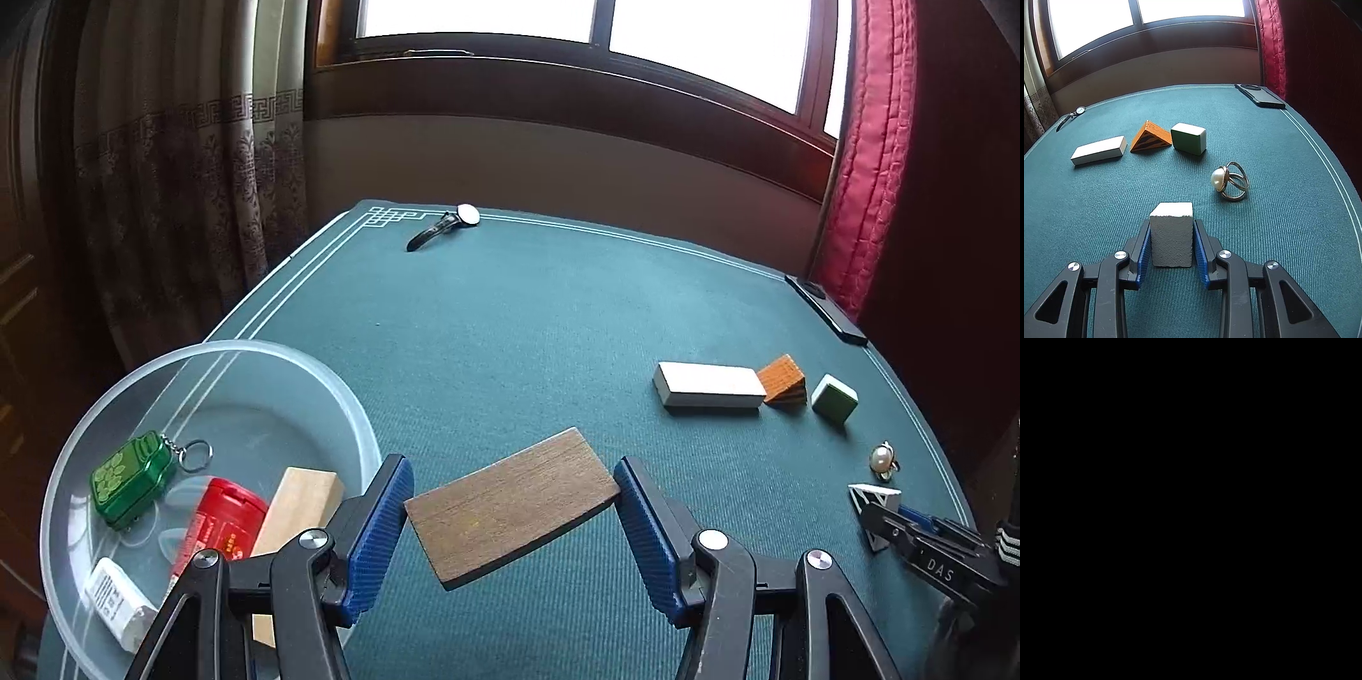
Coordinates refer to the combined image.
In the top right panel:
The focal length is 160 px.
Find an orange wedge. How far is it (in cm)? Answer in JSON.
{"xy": [1151, 136], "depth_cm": 20.1}
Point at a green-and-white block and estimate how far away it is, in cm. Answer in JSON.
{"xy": [1189, 142], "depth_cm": 18.4}
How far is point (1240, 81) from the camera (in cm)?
50.6
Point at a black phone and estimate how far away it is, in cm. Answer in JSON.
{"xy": [1260, 96], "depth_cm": 29.6}
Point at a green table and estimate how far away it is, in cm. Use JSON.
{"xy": [1290, 234], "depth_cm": 10.8}
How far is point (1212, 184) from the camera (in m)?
0.148
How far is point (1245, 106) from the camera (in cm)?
27.9
